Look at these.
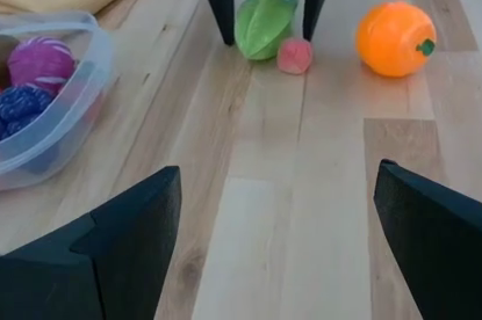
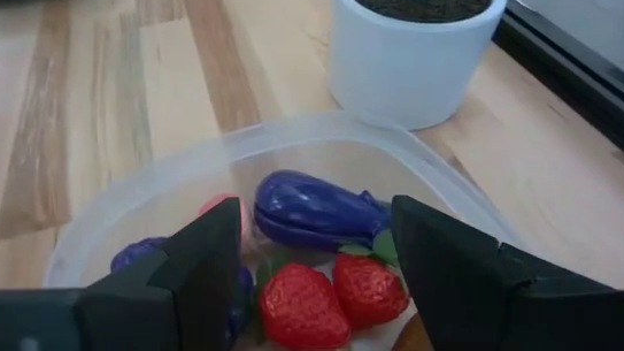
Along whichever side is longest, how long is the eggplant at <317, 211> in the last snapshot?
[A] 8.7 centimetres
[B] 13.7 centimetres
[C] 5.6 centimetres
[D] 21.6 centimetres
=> C
